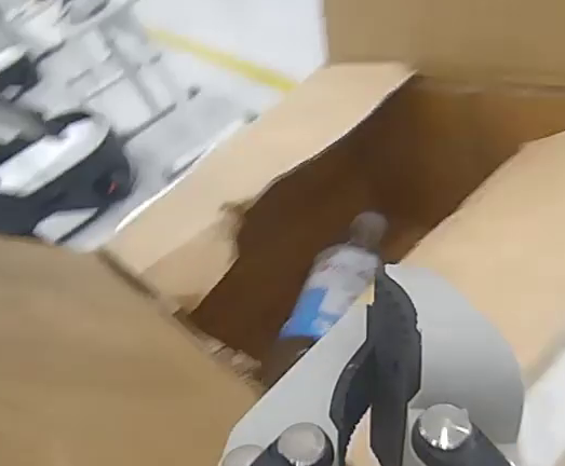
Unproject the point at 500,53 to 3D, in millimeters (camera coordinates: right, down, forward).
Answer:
(131, -111, 318)

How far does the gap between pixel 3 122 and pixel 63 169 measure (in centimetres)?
207.2

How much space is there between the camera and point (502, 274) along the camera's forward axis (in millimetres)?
214

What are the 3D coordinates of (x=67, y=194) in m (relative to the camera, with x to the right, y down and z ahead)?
(-0.837, -0.131, 2.229)

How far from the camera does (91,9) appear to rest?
77.82 inches

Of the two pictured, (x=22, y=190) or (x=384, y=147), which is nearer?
(x=384, y=147)

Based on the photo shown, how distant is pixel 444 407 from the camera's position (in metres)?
0.08

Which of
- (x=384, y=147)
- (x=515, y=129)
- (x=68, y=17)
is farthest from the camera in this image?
(x=68, y=17)

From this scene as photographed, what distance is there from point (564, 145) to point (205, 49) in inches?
136.15

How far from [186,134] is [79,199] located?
1.945 ft

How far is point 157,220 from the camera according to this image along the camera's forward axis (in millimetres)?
378

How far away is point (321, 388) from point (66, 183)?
2.27 meters

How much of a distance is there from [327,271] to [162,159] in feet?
7.30

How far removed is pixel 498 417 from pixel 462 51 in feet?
1.02

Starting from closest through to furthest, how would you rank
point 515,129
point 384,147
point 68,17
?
point 515,129
point 384,147
point 68,17

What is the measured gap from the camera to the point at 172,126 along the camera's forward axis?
2779 millimetres

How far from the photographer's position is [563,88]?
0.945 ft

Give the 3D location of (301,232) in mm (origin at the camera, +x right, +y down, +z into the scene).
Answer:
(12, 2, 423)

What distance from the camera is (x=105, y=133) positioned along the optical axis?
7.423 ft

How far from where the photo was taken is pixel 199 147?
2437 mm

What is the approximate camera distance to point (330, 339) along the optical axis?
11.1 cm
